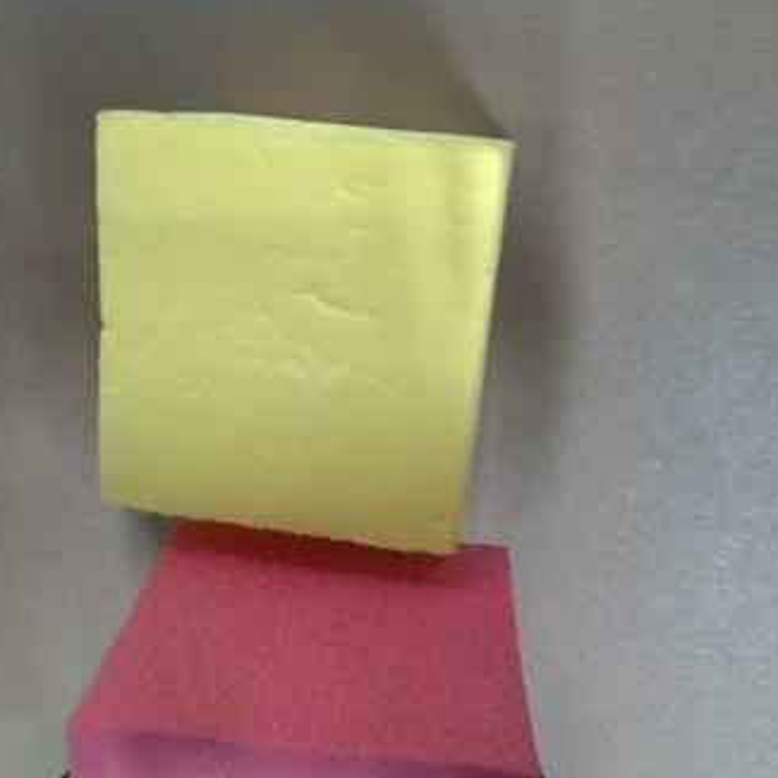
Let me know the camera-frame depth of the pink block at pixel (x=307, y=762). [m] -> Approximately 0.120 m.
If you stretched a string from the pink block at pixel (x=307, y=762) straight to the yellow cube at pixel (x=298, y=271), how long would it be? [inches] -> Approximately 2.7 in.
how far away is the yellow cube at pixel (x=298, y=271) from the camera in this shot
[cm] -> Approximately 13.7 cm.
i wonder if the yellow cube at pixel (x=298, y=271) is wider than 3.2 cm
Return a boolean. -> True
